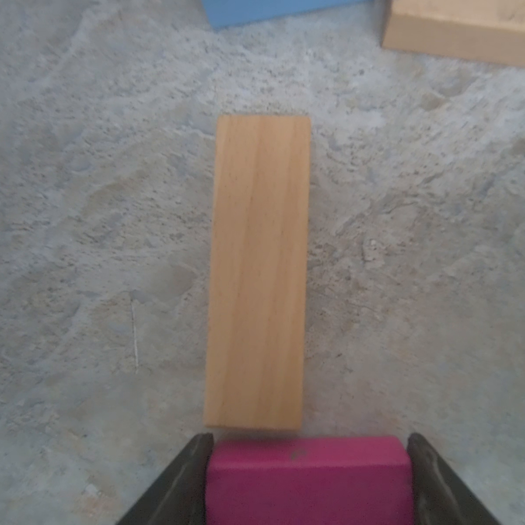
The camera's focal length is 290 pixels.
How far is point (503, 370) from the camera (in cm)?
10.1
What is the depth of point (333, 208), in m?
0.105
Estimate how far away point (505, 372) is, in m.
0.101
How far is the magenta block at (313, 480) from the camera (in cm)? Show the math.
True size ≈ 5.7 cm
Opposite edges: (206, 480), (411, 480)
Apparent size = 411 − 206 = 205 px
Distance from the camera = focal length × true size / apparent size = 290 × 5.7 / 205 = 8.1 cm
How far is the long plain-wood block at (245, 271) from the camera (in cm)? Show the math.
True size ≈ 2.9 cm
Opposite edges: (211, 270), (306, 273)
Apparent size = √((306 − 211)² + (273 − 270)²) = 95 px
Distance from the camera = focal length × true size / apparent size = 290 × 2.9 / 95 = 8.9 cm
